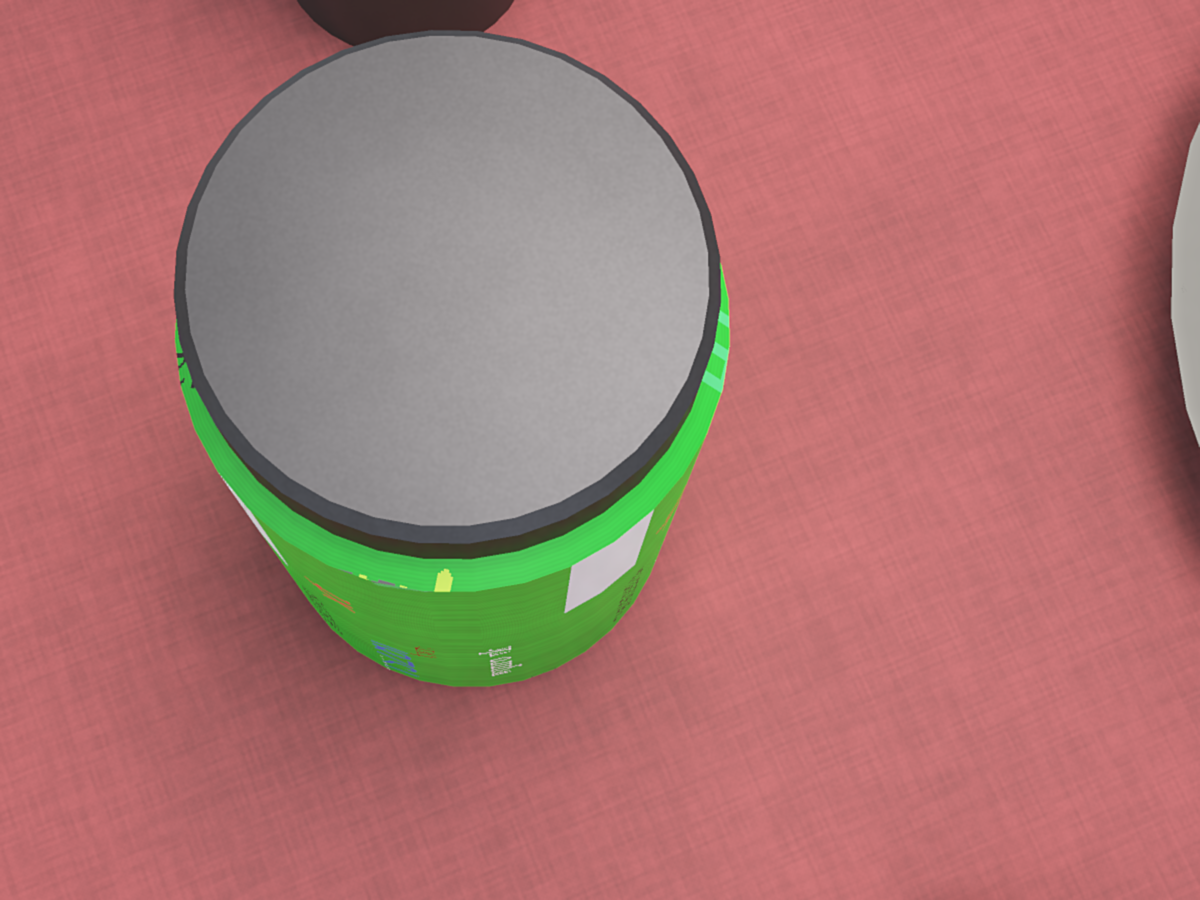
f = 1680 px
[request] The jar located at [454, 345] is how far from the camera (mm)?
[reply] 231
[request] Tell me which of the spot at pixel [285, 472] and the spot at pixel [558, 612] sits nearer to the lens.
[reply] spot at pixel [285, 472]
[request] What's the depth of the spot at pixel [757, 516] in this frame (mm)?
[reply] 370
